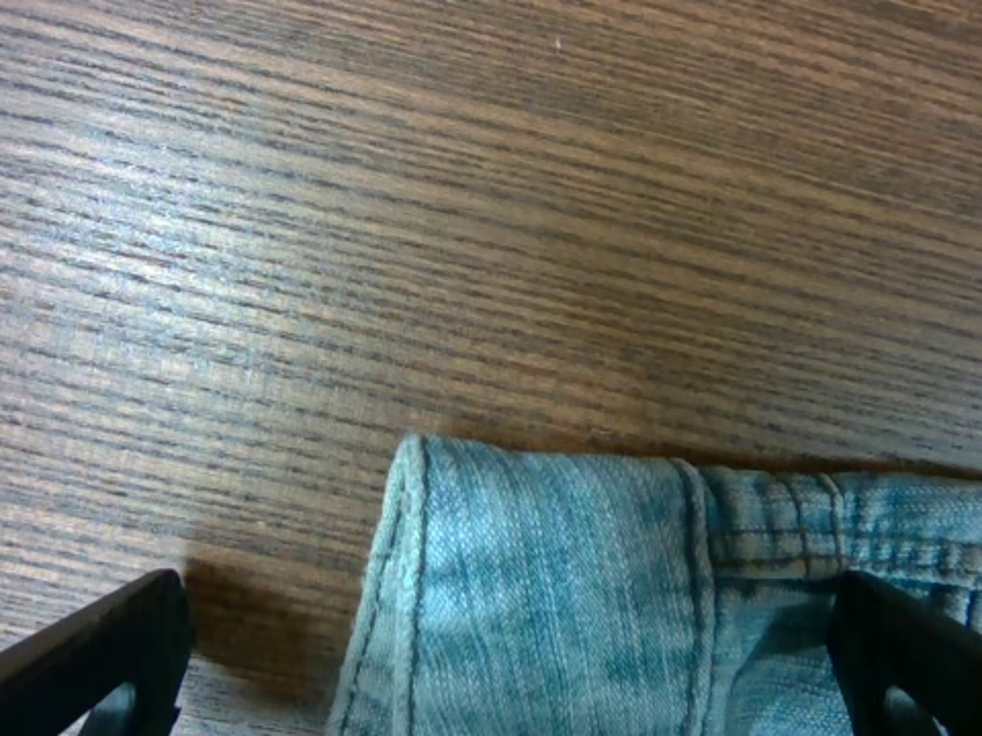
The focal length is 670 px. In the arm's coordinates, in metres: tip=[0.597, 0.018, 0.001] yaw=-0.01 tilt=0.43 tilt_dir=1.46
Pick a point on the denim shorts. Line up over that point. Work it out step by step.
Denim shorts: at (598, 589)
Where the gripper would land: (507, 604)
Error right in the image ~ 0.013 m
Error up in the image ~ 0.002 m
Image right, in the arm's axes = (cos(yaw), sin(yaw)) = (cos(-0.01), sin(-0.01)) = (1.000, -0.010)
Image up, in the arm's axes = (-sin(yaw), cos(yaw)) = (0.010, 1.000)
Move = error right * image right + error up * image up = 0.013 * (1.000, -0.010) + 0.002 * (0.010, 1.000) = (0.013, 0.002) m
Target = tip + move = (0.597, 0.018) + (0.013, 0.002) = (0.610, 0.020) m
Length of the move = sqrt(0.013**2 + 0.002**2) = 0.013 m
Lined up before the move (within 0.02 m)? 0.013 < 0.02, so yes
